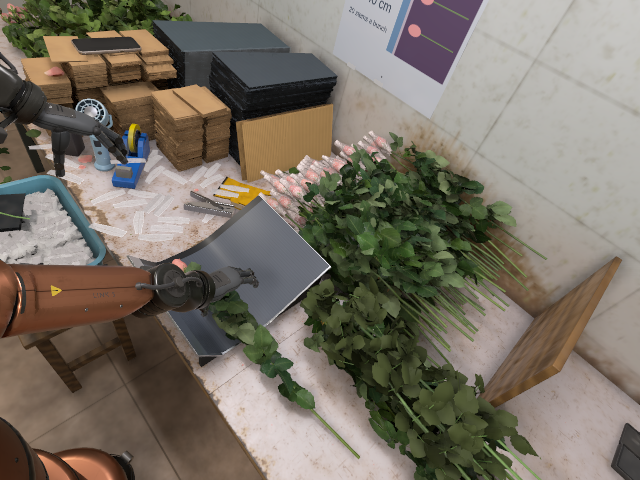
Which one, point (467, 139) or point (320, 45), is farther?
point (320, 45)

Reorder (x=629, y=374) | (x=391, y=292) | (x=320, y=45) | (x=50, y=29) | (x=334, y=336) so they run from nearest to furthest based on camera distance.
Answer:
(x=334, y=336) → (x=391, y=292) → (x=629, y=374) → (x=320, y=45) → (x=50, y=29)

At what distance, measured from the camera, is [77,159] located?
1088mm

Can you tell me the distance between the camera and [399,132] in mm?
1159

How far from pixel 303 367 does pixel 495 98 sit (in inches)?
31.73

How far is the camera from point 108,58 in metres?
1.03

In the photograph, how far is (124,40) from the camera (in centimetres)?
109.6

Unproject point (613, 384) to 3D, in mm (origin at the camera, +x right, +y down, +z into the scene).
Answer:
(793, 390, 986)

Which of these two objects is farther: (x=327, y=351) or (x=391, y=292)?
(x=391, y=292)

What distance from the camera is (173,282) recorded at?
51.7cm

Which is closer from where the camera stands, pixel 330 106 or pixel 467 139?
pixel 467 139

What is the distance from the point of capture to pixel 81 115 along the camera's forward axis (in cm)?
59.1

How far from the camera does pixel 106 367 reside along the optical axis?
4.769 ft

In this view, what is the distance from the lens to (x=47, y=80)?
983 mm

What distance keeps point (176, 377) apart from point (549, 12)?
1.66m

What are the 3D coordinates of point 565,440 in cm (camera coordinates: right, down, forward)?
(57.2, 46.7, 85.0)

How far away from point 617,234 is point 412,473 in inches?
27.74

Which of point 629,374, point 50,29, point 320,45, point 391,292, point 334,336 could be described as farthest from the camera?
point 50,29

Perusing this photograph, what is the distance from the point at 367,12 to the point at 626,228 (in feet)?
2.90

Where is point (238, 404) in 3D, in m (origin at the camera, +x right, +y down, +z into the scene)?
(-0.166, 0.335, 0.743)

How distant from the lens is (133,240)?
3.102 feet

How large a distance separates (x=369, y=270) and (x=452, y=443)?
381mm

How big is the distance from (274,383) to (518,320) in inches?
28.81
